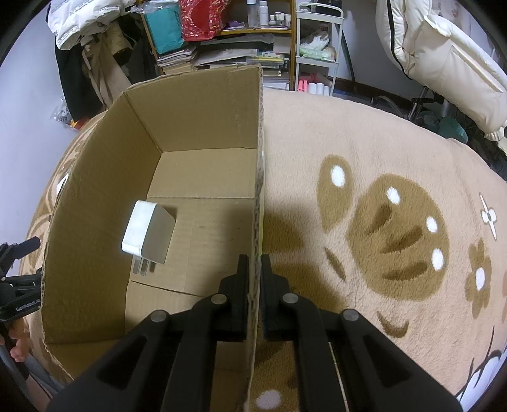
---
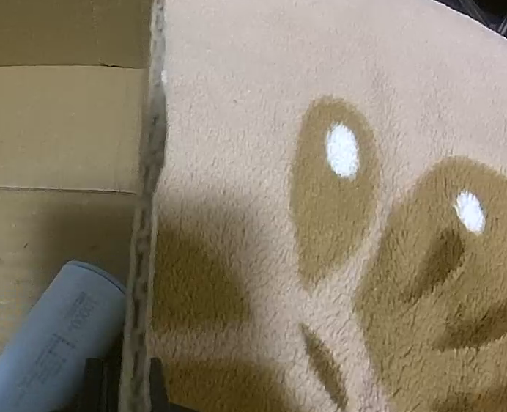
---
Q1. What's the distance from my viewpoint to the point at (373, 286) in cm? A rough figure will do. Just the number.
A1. 19

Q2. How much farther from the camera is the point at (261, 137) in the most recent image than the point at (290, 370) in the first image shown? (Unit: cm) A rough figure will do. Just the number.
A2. 8

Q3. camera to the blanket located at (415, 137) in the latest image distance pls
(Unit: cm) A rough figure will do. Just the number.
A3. 24

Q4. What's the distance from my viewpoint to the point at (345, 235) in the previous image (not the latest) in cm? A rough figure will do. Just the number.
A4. 18

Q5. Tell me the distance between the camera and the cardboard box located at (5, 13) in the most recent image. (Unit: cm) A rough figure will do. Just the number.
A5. 16

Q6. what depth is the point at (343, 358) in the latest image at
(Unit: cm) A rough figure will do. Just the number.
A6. 17

